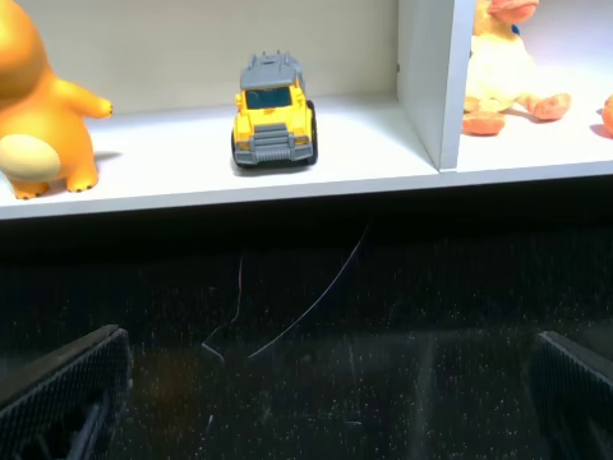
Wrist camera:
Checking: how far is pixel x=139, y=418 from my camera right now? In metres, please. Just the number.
0.257
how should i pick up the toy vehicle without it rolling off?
grip it firmly by both sides of the body and lift it straight up.
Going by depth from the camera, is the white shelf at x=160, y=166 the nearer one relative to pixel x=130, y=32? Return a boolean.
True
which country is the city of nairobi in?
kenya
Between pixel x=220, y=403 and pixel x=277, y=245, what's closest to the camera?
pixel x=220, y=403
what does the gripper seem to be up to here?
probably reaching for a toy on the shelf
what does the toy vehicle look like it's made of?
hard plastic
